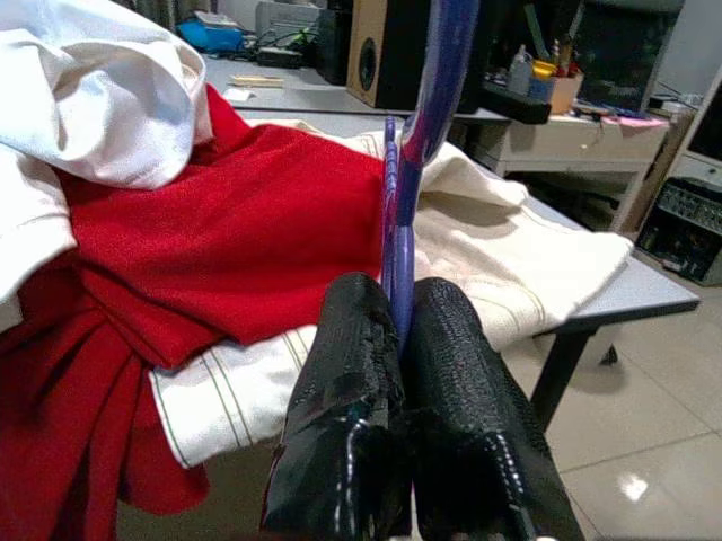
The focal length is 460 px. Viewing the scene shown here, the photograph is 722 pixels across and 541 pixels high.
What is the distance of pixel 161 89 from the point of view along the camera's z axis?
272mm

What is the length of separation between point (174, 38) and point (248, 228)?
135 mm

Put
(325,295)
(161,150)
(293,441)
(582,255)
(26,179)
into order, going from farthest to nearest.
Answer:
(582,255)
(161,150)
(26,179)
(325,295)
(293,441)

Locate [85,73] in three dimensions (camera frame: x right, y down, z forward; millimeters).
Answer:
(-153, -108, 256)

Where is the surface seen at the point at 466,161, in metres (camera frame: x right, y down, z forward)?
(0.099, -0.097, 0.424)

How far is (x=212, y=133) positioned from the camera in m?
0.37

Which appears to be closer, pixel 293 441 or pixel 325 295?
pixel 293 441

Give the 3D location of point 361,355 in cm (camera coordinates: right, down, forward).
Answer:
(0.0, 1.3, 6.5)

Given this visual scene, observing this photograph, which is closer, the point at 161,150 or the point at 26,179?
the point at 26,179

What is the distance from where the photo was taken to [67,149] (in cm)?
23.3

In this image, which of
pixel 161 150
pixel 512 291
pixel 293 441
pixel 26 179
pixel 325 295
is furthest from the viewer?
pixel 512 291

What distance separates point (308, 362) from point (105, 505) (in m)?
0.24

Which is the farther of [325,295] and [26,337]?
[26,337]

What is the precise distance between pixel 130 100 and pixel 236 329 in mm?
149

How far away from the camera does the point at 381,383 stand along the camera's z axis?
0.06 meters

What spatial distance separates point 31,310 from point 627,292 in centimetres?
46.5

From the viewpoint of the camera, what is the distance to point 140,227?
25.0cm

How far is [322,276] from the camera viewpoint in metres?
0.29

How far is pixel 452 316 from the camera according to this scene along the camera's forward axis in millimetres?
78

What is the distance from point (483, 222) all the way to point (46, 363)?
40.1cm

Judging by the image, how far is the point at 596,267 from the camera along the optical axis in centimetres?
44.0

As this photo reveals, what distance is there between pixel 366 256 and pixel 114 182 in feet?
0.52

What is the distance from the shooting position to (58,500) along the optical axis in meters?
0.24
